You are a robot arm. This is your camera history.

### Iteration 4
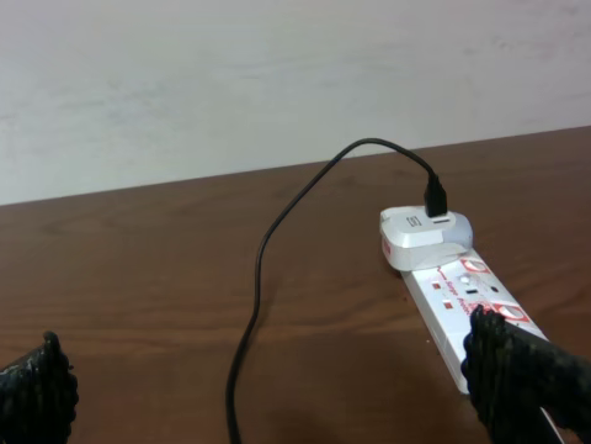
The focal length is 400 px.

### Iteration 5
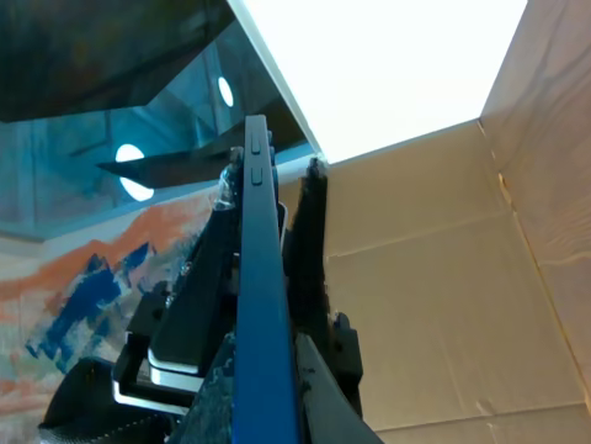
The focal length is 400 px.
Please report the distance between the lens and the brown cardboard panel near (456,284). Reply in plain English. The brown cardboard panel near (456,284) has a depth from the camera of 90.4 centimeters.
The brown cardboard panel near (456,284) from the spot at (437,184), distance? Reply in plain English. The actual distance between the brown cardboard panel near (456,284) and the spot at (437,184) is close to 22.7 centimeters.
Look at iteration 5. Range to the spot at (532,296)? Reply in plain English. The spot at (532,296) has a depth from the camera of 86.6 centimeters.
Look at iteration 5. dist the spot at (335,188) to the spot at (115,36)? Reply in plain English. A string stretched from the spot at (335,188) to the spot at (115,36) would measure 60.1 centimeters.
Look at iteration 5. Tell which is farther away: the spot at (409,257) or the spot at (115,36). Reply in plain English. Checking the spot at (409,257) against the spot at (115,36), the farther from the camera turns out to be the spot at (409,257).
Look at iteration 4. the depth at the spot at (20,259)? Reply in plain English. The distance between the lens and the spot at (20,259) is 47.2 centimeters.
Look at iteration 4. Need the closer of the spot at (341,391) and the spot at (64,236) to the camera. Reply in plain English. Looking at the spot at (341,391) and the spot at (64,236), what sits nearer the lens is the spot at (341,391).
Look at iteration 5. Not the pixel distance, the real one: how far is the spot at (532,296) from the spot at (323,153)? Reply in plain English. A string stretched from the spot at (532,296) to the spot at (323,153) would measure 52.9 centimeters.
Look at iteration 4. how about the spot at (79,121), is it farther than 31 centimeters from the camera Yep
